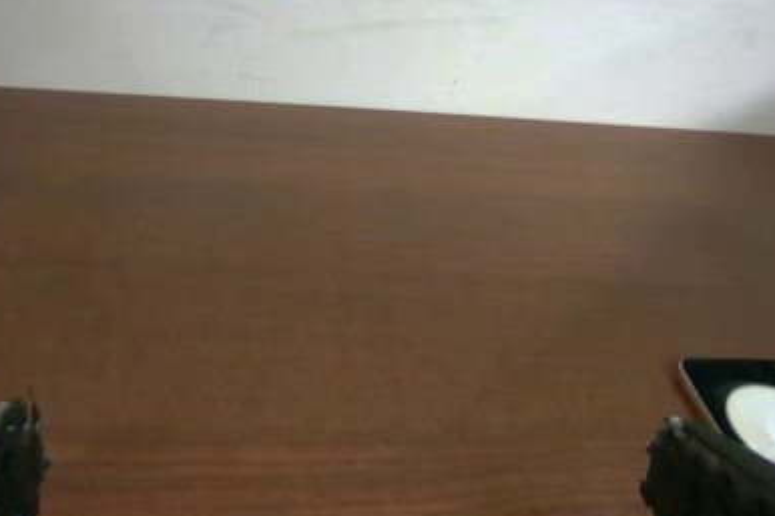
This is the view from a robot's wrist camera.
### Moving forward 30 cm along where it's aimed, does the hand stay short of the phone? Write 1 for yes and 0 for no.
0

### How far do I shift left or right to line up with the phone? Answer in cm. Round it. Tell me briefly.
Around 21 cm right.

